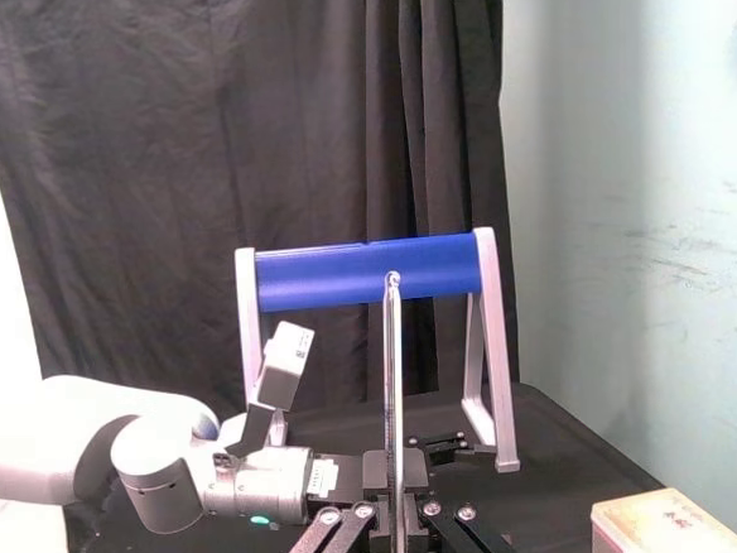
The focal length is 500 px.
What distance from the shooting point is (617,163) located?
0.935m

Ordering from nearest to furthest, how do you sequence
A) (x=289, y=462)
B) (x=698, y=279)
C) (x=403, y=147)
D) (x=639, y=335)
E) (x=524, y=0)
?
(x=289, y=462)
(x=698, y=279)
(x=639, y=335)
(x=403, y=147)
(x=524, y=0)

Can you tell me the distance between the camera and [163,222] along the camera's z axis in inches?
51.41

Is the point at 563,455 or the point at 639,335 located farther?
the point at 639,335

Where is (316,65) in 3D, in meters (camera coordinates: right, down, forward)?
(-0.123, -0.497, 1.173)

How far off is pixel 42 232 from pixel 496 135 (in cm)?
124.7

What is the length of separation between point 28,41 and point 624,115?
144.6 centimetres

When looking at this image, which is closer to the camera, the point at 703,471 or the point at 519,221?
the point at 703,471

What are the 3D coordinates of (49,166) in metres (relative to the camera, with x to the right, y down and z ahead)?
(-0.870, -0.302, 1.342)

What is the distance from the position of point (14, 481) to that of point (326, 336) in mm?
835

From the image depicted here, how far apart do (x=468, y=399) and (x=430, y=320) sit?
39.8cm

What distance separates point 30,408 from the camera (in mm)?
403

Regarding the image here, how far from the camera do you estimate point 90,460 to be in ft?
1.268

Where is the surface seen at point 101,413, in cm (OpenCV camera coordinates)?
(-22.1, 11.4, 40.5)

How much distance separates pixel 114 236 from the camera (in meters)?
1.336

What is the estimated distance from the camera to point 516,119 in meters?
1.288

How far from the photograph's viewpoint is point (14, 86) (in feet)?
4.342

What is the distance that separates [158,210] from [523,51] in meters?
1.004

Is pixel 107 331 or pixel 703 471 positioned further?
pixel 107 331

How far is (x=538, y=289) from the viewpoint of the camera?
1289 mm

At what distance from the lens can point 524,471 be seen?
0.576 meters

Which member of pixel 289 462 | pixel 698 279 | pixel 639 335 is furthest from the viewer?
pixel 639 335

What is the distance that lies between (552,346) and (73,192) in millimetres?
1335
